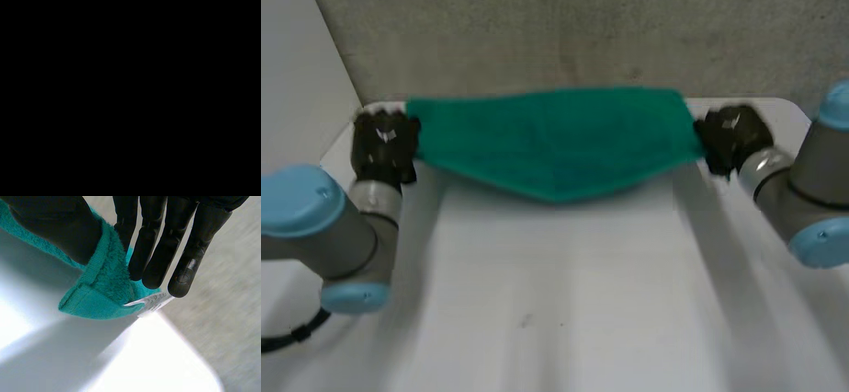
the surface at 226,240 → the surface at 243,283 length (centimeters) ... 14
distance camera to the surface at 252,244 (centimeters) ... 46
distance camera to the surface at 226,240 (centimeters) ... 48
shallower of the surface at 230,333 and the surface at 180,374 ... surface at 180,374
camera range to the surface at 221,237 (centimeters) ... 48
